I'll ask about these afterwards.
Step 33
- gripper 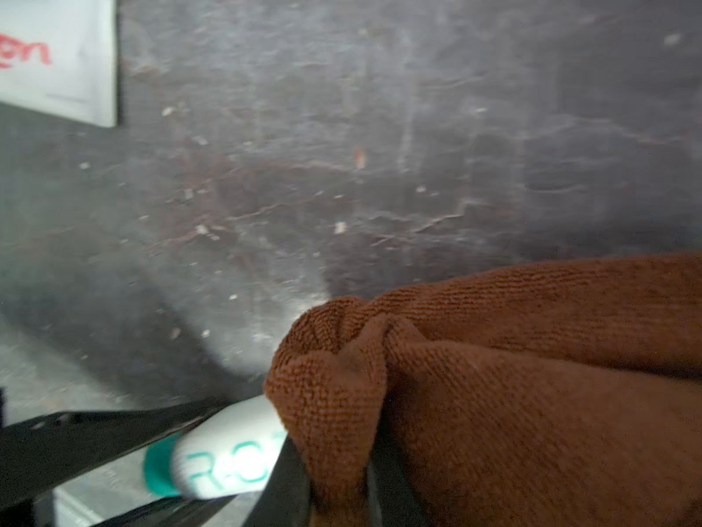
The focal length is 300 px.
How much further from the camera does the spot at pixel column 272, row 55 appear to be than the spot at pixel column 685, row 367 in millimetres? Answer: around 23 mm
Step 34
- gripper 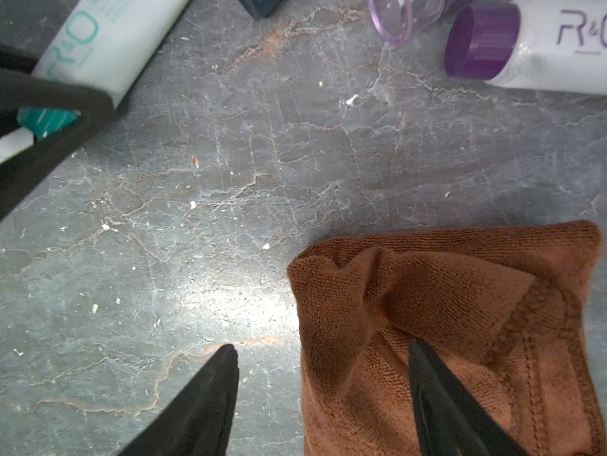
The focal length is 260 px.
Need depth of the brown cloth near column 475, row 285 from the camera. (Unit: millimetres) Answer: around 104 mm
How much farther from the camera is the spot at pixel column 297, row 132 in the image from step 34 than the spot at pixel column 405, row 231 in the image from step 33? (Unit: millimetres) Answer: 42 mm
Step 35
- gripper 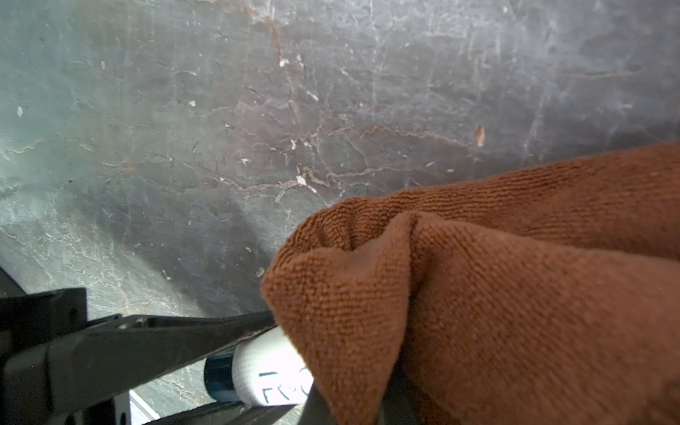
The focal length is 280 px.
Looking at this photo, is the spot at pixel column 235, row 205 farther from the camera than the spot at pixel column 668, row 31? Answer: yes
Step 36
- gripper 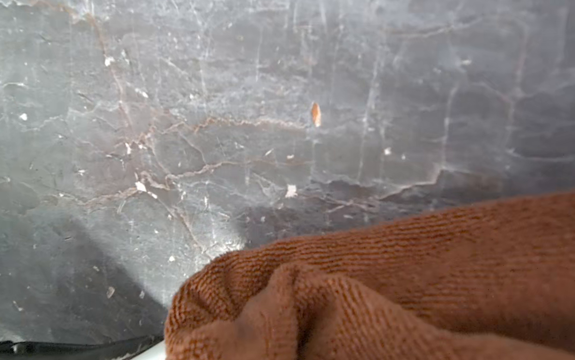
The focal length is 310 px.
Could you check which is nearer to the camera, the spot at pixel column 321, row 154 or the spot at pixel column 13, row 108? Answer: the spot at pixel column 321, row 154
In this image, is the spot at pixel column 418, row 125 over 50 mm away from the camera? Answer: yes
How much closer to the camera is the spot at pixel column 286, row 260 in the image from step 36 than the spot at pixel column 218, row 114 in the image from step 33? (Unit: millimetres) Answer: 21 mm
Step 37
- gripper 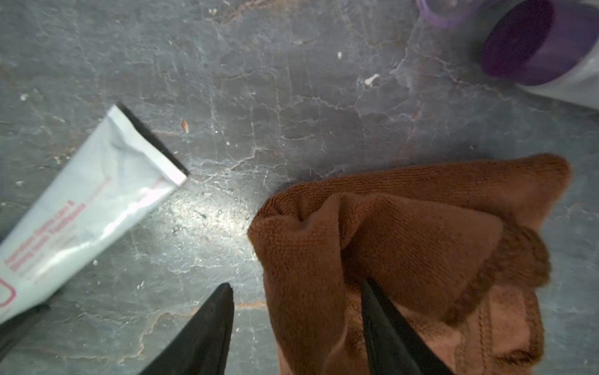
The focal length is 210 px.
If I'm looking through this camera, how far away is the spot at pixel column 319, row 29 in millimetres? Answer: around 103 mm
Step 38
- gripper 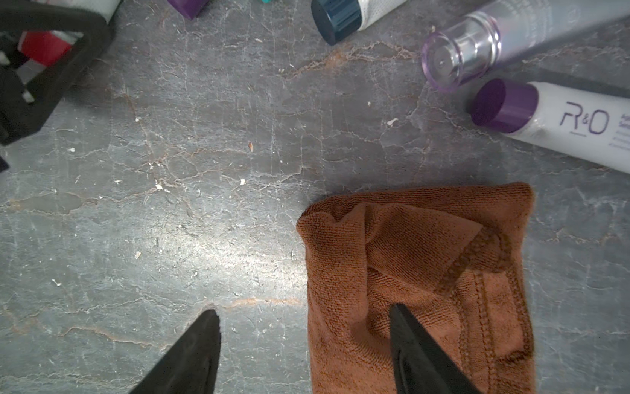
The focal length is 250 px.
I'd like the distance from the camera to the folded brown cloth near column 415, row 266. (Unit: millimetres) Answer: around 145 mm
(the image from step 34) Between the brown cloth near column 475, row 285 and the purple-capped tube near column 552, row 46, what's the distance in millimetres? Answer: around 99 mm
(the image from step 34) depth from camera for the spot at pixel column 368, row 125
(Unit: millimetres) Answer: around 143 mm
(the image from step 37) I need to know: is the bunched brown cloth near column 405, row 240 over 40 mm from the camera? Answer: yes
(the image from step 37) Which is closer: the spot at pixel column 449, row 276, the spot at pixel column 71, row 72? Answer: the spot at pixel column 449, row 276
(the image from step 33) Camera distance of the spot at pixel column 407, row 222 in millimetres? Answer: around 108 mm
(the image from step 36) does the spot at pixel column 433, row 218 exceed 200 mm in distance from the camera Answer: no
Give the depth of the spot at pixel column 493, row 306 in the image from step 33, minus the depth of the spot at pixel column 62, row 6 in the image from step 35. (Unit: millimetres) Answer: -80 mm
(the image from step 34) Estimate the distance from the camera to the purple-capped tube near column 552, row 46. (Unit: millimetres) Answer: around 98 mm
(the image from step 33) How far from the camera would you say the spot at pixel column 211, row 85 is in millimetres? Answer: around 115 mm
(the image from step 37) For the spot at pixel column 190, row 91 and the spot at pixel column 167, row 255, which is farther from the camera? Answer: the spot at pixel column 167, row 255
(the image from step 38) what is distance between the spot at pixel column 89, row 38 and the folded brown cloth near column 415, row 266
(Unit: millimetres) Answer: around 241 mm
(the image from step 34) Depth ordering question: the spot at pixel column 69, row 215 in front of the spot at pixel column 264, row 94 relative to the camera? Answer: no
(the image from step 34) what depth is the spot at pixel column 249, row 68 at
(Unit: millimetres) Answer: around 152 mm
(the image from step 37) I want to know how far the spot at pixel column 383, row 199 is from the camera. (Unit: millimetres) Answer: around 93 mm
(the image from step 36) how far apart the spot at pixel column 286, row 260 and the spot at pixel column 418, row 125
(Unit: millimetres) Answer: around 54 mm
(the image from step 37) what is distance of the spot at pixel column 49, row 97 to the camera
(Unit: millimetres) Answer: around 112 mm
